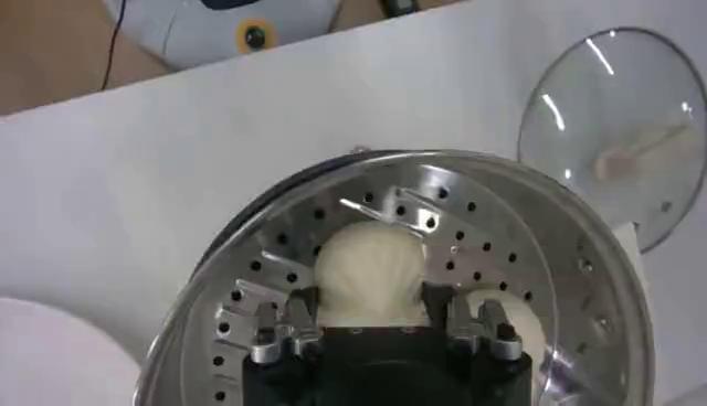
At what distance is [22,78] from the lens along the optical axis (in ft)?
2.948

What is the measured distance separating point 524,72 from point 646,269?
1.063ft

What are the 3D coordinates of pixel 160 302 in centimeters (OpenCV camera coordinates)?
(-20.2, 9.5, 37.3)

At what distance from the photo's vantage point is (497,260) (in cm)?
27.3

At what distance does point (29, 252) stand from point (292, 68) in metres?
0.306

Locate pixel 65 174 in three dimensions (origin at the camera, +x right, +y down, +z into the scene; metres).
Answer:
(-0.274, -0.033, 0.339)

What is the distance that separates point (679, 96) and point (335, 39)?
0.463 m

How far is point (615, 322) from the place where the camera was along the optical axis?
235mm

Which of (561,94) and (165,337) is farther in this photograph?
(561,94)

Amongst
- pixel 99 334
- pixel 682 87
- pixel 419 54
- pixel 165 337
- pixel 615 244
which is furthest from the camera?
pixel 682 87

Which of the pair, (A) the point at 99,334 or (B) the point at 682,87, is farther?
(B) the point at 682,87

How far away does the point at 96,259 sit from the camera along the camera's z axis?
35.4 centimetres

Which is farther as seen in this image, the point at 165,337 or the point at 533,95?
the point at 533,95

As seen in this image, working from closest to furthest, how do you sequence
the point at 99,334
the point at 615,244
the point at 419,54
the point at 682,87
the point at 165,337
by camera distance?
the point at 165,337 → the point at 615,244 → the point at 99,334 → the point at 419,54 → the point at 682,87

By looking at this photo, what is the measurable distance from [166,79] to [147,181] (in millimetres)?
101

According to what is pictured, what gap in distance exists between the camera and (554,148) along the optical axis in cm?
45.3

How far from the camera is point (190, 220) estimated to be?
1.215 ft

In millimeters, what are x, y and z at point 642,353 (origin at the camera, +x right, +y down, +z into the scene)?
(176, 89, 224)

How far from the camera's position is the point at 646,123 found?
47.6 cm

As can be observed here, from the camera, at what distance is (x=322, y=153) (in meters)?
0.396

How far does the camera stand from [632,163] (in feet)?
1.478

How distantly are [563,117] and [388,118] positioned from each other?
228mm

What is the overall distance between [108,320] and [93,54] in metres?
0.857
